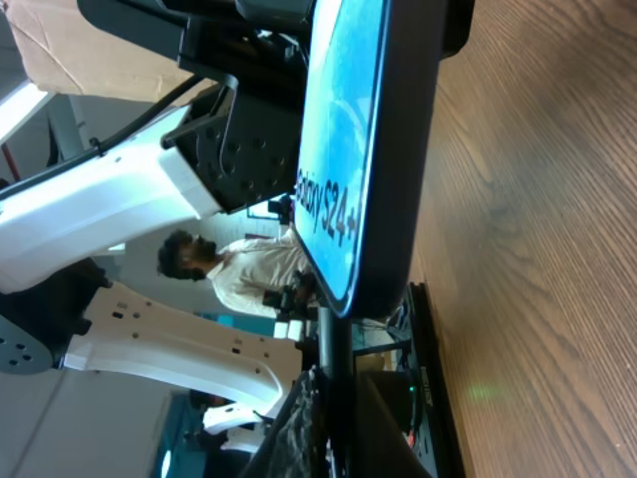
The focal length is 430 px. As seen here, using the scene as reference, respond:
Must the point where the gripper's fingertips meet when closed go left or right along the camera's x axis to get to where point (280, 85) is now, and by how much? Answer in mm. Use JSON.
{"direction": "left", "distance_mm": 25}

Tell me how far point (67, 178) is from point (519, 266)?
32.1 centimetres

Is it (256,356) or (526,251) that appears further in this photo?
(256,356)

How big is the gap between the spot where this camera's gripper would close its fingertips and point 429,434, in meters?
0.375

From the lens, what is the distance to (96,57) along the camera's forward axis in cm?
84.9

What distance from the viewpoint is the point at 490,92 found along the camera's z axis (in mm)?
403

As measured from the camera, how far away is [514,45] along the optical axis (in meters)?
0.362

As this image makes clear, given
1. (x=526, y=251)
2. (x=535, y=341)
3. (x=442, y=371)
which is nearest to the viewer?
(x=535, y=341)

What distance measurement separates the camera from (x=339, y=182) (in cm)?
6.5

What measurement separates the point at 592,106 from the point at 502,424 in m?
0.242

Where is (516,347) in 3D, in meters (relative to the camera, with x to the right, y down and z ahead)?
(0.152, 0.083, 0.320)

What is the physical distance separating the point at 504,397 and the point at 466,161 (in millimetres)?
241

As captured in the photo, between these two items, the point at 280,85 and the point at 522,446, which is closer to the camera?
the point at 280,85

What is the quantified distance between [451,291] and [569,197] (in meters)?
0.208

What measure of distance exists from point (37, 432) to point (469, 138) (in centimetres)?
445.1

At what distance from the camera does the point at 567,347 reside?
25.9 cm

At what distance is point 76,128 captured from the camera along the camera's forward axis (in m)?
3.803

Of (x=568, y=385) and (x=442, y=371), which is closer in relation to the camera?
(x=568, y=385)

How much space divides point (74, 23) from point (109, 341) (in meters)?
0.718

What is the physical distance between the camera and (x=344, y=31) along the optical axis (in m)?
0.070

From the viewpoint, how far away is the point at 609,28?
244mm

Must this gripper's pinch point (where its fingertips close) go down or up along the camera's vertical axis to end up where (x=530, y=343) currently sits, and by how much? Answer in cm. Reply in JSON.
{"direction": "down", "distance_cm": 4.1}

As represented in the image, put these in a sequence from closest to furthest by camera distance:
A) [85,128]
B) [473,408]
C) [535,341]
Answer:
[535,341]
[473,408]
[85,128]

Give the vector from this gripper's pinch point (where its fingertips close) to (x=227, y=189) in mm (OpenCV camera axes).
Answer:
(-57, -62, 150)

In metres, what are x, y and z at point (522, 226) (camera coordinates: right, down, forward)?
(0.159, -0.010, 0.325)

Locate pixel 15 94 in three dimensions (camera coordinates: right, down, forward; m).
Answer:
(-1.977, -0.943, 2.933)

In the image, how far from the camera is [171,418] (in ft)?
13.713
